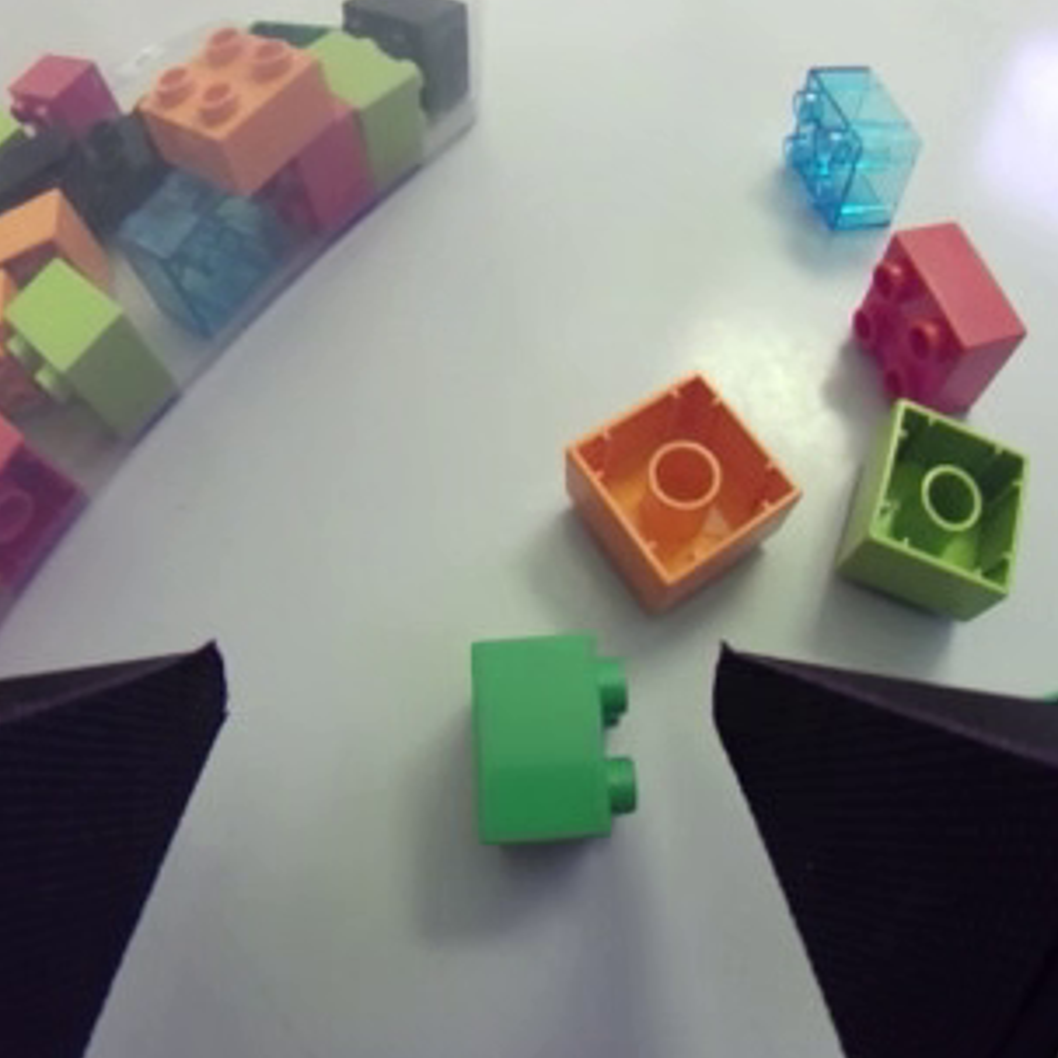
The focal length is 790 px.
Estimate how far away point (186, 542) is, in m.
0.167
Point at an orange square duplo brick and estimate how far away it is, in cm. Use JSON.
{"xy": [682, 494], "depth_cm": 14.7}
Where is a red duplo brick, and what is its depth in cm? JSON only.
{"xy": [941, 312], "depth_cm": 13.8}
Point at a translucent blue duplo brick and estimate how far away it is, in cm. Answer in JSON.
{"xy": [857, 151], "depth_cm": 16.3}
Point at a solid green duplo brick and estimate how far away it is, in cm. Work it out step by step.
Pixel: (553, 738)
Edges: (472, 743), (608, 735)
Apparent size = √((608 - 472)² + (743 - 735)²) = 136 px
Physical size ≈ 2.0 cm
Depth = focal length × physical size / apparent size = 790 × 2.0 / 136 = 11.6 cm
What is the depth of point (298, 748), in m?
0.145
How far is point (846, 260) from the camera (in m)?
0.182
